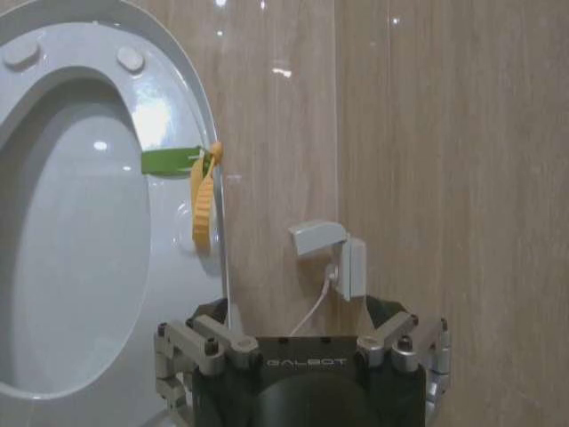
In terms of distance to the camera, which is greater: the spot at [539, 205] or the spot at [320, 83]? Answer in JSON.
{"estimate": "spot at [320, 83]"}
In terms of distance to the camera, which is greater: the spot at [395, 117] or the spot at [541, 104]? Answer in JSON.
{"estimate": "spot at [395, 117]"}
In terms of distance to the camera, which is greater: the spot at [300, 245] or the spot at [130, 178]? Answer in JSON.
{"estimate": "spot at [300, 245]"}
